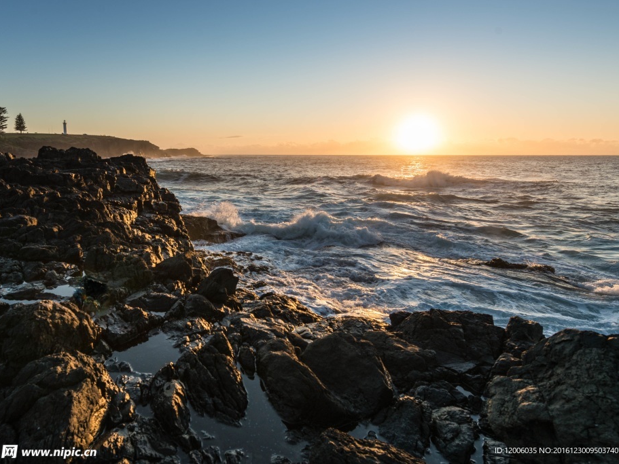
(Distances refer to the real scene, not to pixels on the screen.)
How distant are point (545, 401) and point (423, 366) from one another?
2.07m

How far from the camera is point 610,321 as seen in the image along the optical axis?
10775 mm

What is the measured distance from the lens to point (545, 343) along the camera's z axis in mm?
6535

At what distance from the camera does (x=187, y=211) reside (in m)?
26.6

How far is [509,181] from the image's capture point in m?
50.1

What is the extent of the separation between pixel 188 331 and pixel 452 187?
43.1m

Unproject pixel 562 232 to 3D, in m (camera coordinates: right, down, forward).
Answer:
(15.23, 0.04, 22.34)

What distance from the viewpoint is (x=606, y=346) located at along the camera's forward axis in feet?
18.9

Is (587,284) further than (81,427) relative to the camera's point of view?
Yes

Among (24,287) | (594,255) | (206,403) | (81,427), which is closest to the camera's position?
(81,427)

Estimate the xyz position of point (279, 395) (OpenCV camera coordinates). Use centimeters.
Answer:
(-49, 264, 589)

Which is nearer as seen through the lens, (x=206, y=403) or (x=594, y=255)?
(x=206, y=403)

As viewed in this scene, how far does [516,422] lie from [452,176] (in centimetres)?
4890

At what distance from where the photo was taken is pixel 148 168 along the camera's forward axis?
24695 mm

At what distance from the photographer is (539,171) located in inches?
2896

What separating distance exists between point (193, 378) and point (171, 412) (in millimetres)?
816

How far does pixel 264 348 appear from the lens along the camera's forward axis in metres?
6.86

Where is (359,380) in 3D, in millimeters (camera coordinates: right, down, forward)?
(871, 2577, 6359)

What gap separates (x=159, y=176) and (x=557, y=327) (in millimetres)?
56146

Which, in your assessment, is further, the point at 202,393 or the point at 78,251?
the point at 78,251

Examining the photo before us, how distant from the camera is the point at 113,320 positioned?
7.63 meters

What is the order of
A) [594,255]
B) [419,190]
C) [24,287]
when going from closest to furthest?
[24,287] < [594,255] < [419,190]

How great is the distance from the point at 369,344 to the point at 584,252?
54.5 ft
